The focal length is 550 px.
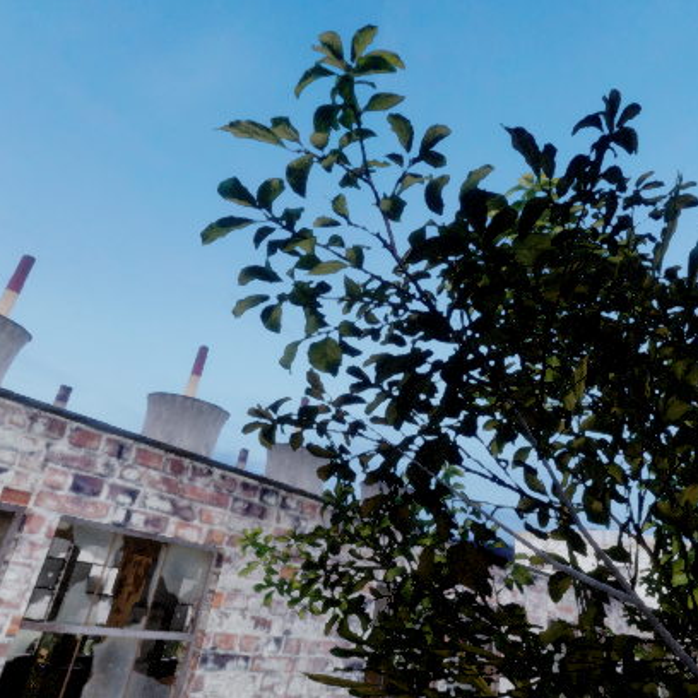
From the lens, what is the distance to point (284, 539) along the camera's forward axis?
4.74 metres

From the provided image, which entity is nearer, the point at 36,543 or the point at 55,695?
the point at 36,543

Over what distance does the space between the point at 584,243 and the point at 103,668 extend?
8.39m

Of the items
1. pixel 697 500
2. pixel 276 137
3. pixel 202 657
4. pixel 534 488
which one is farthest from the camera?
pixel 202 657

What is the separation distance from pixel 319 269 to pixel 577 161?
3.16ft

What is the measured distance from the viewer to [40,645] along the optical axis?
1505cm

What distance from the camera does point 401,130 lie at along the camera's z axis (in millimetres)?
1714

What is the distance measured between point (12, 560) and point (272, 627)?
284cm

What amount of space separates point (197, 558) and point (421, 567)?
6476 mm

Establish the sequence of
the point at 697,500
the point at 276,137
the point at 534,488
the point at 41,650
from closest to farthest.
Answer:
the point at 276,137 < the point at 697,500 < the point at 534,488 < the point at 41,650

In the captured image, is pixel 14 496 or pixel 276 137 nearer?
pixel 276 137

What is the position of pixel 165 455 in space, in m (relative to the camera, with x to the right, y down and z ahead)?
(-1.75, 1.00, 5.32)

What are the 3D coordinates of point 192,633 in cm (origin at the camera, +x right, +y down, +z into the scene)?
(-151, 273, 550)

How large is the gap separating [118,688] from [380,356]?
7.48 m

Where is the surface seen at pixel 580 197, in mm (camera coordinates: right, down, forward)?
(762, -504, 1762)

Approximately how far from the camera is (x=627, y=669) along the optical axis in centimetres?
346

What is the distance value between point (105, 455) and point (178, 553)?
12.0 feet

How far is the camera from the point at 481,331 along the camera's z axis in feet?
5.80

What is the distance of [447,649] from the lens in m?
2.23

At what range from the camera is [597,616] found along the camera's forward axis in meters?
2.71

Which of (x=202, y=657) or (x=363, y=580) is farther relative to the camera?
(x=202, y=657)

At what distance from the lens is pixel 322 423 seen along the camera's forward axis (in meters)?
2.60

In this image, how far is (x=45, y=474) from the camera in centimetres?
451
